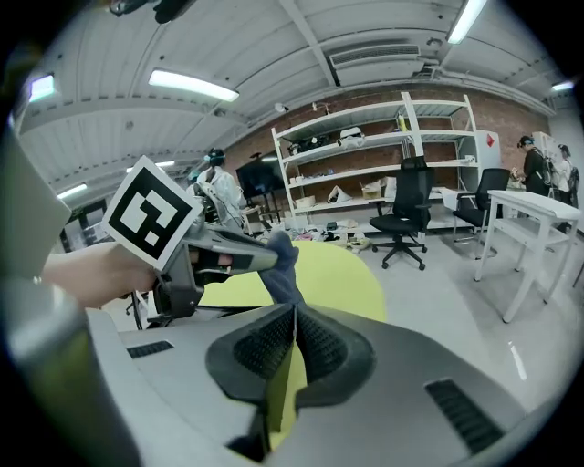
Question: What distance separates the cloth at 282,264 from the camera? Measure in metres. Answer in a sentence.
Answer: Relative to the camera, the cloth at 282,264 sits at a depth of 0.21 m.

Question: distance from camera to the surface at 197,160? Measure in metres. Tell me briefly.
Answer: The surface at 197,160 sits 3.71 m from the camera.

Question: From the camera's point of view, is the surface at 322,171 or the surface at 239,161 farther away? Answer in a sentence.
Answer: Between the surface at 239,161 and the surface at 322,171, the greater distance from the camera belongs to the surface at 239,161.

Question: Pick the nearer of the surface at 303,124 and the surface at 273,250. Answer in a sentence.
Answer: From the camera's viewpoint, the closer of the surface at 303,124 and the surface at 273,250 is the surface at 273,250.

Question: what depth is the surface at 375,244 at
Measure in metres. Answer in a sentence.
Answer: In camera coordinates, the surface at 375,244 has a depth of 1.70 m.

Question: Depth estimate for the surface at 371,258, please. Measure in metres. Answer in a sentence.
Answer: As far as I can tell, the surface at 371,258 is 1.60 m from the camera.

